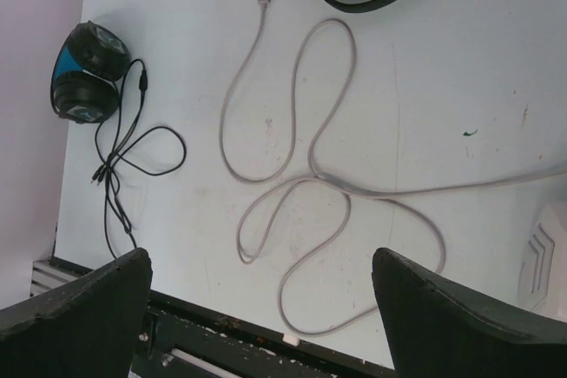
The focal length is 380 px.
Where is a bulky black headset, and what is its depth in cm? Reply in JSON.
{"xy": [83, 93], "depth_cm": 60.4}
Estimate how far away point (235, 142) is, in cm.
52.8
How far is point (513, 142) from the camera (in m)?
0.346
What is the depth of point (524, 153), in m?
0.341
